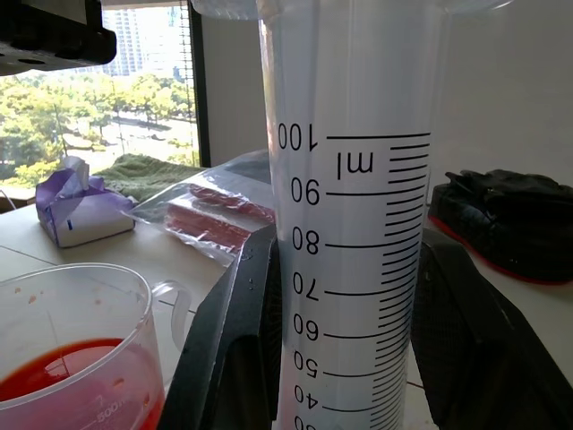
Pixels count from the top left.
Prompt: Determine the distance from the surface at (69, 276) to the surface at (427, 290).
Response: ~21.0 centimeters

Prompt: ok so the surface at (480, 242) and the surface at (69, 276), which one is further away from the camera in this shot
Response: It's the surface at (480, 242).

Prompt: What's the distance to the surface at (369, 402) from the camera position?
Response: Its depth is about 8.0 centimeters.

